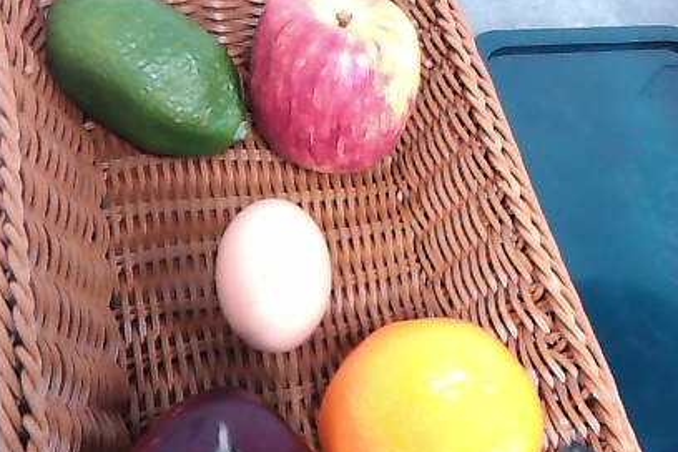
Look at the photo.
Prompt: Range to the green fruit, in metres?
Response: 0.286 m.

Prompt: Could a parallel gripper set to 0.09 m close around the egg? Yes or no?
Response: Yes.

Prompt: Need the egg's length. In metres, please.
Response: 0.059 m.

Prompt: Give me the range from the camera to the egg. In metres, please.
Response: 0.271 m.

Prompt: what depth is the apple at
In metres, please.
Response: 0.288 m.

